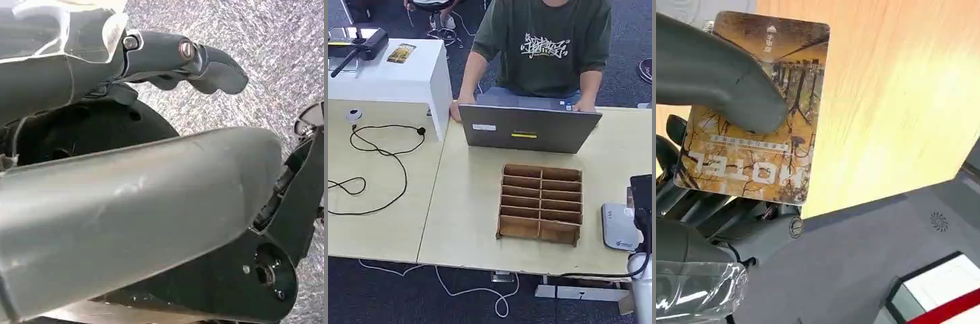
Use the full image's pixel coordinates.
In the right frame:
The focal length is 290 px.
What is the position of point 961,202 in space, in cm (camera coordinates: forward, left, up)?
(136.1, -61.7, -17.6)

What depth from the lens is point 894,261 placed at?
3.07 m

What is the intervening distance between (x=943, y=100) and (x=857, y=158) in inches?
5.55

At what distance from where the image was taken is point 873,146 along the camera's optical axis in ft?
1.29

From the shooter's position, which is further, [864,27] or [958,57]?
[958,57]

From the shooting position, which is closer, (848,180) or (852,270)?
(848,180)

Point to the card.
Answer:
[754, 157]

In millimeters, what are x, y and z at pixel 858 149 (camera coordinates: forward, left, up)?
(384, -50, 15)

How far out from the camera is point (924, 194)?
142.6 centimetres

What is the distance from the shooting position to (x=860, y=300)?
3.23m

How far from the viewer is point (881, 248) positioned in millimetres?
2727

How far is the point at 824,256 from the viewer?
231.4cm

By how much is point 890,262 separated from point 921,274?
2.367ft

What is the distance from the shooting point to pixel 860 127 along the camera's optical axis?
1.180ft

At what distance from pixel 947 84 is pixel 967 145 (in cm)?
16.9

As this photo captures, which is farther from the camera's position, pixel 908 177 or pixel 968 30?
pixel 908 177

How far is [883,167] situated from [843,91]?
0.16 metres

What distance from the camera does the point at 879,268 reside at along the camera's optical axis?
2995 mm
